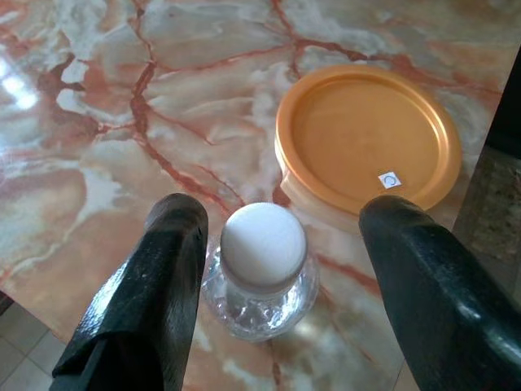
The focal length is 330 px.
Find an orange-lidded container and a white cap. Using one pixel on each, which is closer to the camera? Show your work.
Orange-lidded container: at (368, 138), depth ~ 22.9 cm
White cap: at (264, 242), depth ~ 9.7 cm
Compare the depths: 9.7 < 22.9
Answer: white cap
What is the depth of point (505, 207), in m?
1.09
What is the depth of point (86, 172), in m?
0.26
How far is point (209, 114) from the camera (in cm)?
29.2
